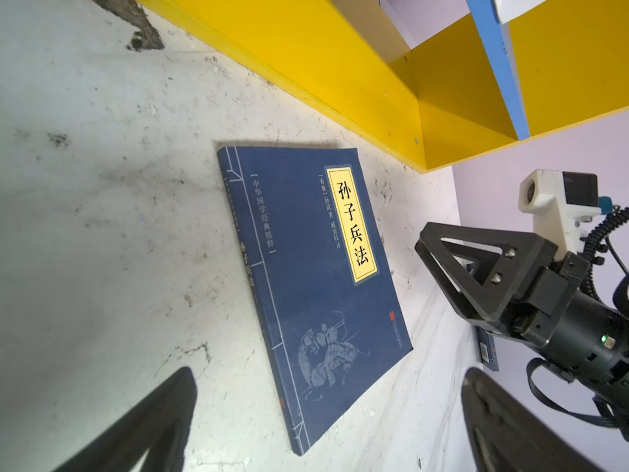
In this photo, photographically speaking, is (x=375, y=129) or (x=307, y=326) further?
(x=375, y=129)

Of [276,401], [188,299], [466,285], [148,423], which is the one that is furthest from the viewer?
[466,285]

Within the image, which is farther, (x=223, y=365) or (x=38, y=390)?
(x=223, y=365)

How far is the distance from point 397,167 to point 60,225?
33.5cm

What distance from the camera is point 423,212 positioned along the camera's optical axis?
400mm

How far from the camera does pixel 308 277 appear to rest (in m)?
0.196

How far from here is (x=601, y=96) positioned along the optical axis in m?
0.271

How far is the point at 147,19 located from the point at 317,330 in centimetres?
20.2

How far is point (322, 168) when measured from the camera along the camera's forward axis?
0.224m

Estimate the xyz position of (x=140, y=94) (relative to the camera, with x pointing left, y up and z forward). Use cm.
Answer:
(8.8, 6.8, 14.1)

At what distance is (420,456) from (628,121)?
610mm

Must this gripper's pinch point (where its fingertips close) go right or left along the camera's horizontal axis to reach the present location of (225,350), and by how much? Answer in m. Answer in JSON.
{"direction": "left", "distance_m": 0.056}

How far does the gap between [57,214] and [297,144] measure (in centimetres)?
15.2

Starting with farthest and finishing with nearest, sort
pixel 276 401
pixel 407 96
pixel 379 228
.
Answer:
pixel 407 96 → pixel 379 228 → pixel 276 401

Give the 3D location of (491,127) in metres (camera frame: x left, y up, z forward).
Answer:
(-0.242, 0.139, 0.343)

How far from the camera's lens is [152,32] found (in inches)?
5.87

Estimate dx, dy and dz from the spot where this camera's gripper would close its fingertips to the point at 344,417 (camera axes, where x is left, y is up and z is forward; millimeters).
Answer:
(-18, -85, 115)

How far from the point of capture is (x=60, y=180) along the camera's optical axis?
0.115 m

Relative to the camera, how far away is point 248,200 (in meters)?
0.172

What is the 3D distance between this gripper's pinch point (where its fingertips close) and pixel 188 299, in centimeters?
8.8

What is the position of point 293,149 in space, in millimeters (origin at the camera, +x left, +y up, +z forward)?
(16, 62, 205)

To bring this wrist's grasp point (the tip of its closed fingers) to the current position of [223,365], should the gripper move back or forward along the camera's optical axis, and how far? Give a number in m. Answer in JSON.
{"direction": "forward", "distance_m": 0.055}

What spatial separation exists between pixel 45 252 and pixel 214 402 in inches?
3.85

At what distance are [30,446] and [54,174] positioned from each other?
0.093 meters

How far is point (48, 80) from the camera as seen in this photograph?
11.7 cm

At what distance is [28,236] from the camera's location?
0.107 metres
